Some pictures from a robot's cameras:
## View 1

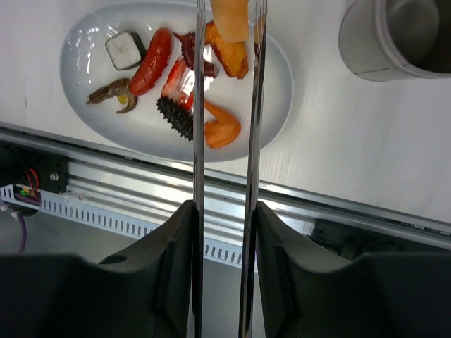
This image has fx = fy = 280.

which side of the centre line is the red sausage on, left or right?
left
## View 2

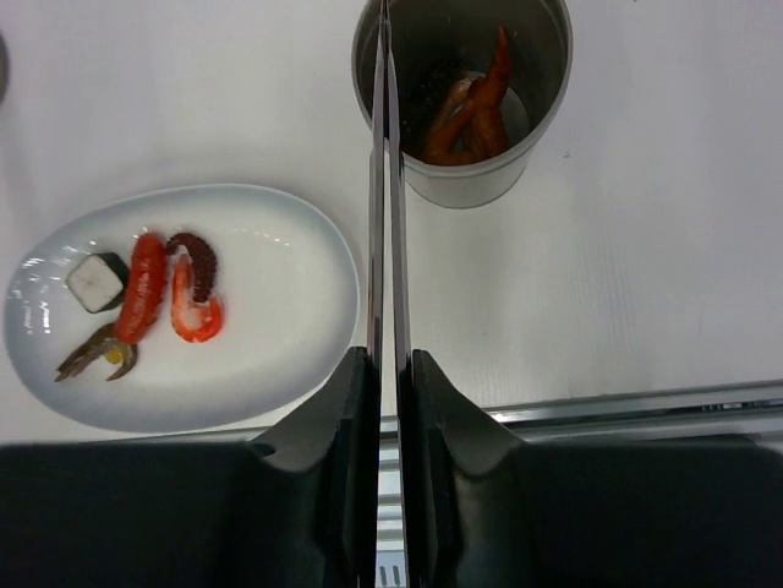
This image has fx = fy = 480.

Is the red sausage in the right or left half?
left
